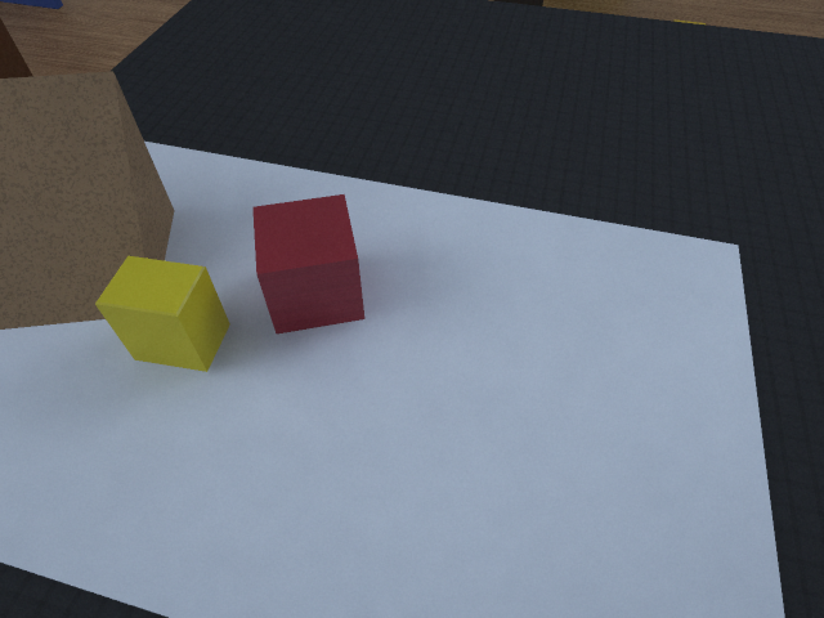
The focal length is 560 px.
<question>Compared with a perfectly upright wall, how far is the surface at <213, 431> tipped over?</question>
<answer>About 90 degrees.</answer>
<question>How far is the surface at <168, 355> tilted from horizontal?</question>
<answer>About 90 degrees.</answer>
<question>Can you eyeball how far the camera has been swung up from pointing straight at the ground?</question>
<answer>About 38 degrees.</answer>
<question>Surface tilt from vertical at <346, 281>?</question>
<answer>About 0 degrees.</answer>
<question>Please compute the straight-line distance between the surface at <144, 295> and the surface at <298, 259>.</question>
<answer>About 2.5 inches.</answer>
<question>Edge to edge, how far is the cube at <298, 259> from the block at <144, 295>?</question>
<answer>About 0.9 inches.</answer>
